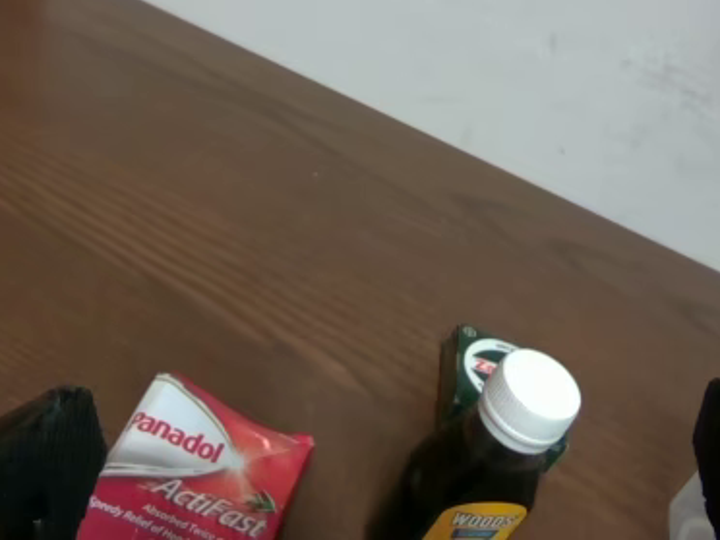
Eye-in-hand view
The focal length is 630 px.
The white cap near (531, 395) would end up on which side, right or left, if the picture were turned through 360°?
right
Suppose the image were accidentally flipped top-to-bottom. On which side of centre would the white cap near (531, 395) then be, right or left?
right
